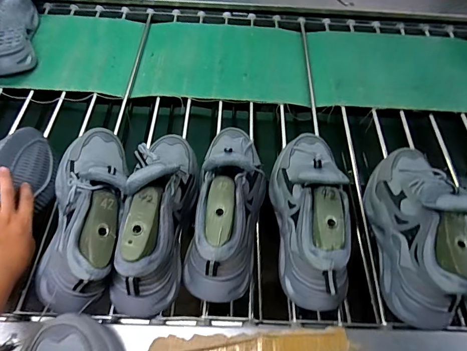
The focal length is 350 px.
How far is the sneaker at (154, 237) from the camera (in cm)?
52.4
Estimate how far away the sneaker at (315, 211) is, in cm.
54.2
